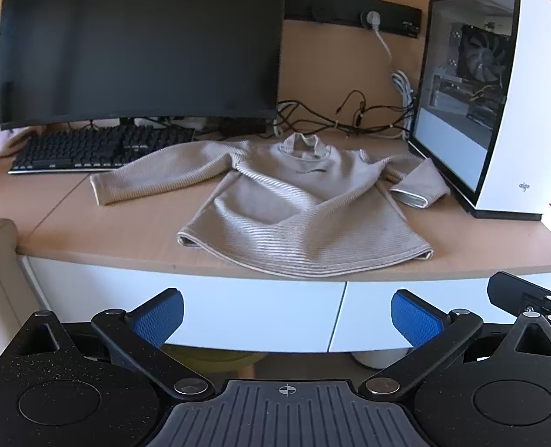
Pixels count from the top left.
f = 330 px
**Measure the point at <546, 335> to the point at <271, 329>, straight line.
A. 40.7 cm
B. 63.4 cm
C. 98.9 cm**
A

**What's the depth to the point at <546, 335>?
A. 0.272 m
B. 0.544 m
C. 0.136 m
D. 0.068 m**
D

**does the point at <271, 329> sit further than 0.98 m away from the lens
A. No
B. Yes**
A

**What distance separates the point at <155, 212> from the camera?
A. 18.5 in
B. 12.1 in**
A

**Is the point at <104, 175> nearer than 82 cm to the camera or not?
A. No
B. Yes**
B

